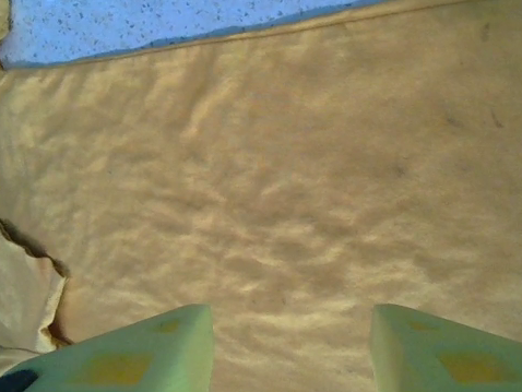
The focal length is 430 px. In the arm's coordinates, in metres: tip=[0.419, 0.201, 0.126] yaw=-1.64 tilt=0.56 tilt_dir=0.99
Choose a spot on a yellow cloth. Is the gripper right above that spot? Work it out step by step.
Yellow cloth: at (422, 151)
Where the gripper would land: (410, 198)
Gap right in the image ≈ 0.004 m
Gap up in the image ≈ 0.021 m
Image right, in the arm's axes = (cos(yaw), sin(yaw)) = (cos(-1.64), sin(-1.64)) = (-0.069, -0.998)
Image up, in the arm's axes = (-sin(yaw), cos(yaw)) = (0.998, -0.069)
Move = gap right × image right + gap up × image up = 0.004 × (-0.069, -0.998) + 0.021 × (0.998, -0.069) = (0.021, -0.005) m
Target = tip + move = (0.419, 0.201) + (0.021, -0.005) = (0.440, 0.196) m
Distance to move = √(0.021² + (-0.005)²) = 0.022 m
Lined up (within 0.02 m)? 0.022 ≥ 0.02, so no
